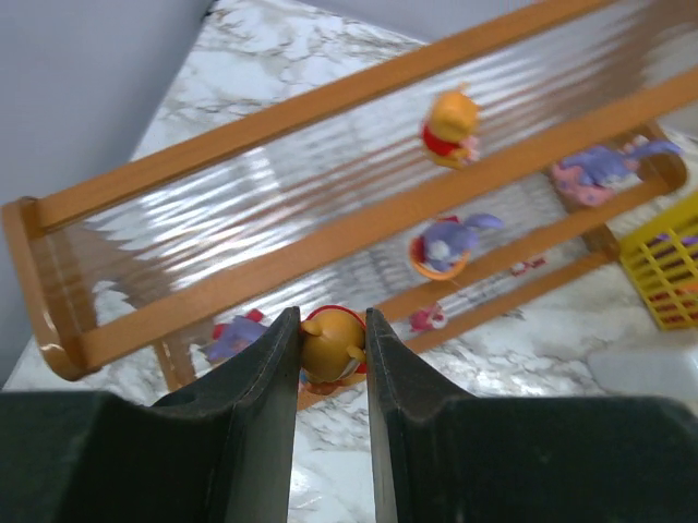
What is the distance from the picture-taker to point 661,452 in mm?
31

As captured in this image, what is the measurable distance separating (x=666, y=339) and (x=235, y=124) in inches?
17.89

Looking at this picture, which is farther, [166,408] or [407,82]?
[407,82]

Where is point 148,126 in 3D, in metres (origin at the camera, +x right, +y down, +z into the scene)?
(-0.278, -0.191, 0.579)

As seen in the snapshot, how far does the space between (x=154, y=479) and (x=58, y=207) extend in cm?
25.2

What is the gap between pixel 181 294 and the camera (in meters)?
0.232

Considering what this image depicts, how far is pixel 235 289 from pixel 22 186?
39.2 cm

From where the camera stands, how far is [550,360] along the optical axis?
0.516 meters

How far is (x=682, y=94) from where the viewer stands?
264 millimetres

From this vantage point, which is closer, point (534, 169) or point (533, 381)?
point (534, 169)

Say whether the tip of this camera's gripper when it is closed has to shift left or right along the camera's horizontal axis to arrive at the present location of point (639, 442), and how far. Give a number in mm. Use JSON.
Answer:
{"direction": "right", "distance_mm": 28}

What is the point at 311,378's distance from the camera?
0.144 m

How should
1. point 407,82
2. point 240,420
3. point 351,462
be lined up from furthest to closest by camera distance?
point 351,462
point 407,82
point 240,420

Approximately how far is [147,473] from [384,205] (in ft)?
0.704

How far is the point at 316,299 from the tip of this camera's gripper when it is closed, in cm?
38.1

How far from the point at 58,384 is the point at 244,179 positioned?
16.68 inches

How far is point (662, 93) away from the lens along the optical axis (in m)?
0.264

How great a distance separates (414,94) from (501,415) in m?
0.267

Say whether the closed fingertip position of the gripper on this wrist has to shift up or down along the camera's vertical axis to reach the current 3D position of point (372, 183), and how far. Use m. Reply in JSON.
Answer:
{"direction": "up", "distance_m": 0.069}

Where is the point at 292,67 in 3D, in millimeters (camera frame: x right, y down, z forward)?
(-83, -282, 599)

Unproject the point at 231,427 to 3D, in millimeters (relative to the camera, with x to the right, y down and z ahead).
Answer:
(-18, 24, 62)

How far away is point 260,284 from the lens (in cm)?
23.5

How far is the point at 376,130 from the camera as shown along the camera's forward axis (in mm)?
265

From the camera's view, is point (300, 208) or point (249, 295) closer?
point (249, 295)

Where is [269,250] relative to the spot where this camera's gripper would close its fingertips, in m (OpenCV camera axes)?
(-0.041, -0.028, 0.099)

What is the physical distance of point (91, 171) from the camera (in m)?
0.550

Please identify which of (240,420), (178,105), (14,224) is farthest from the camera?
(178,105)
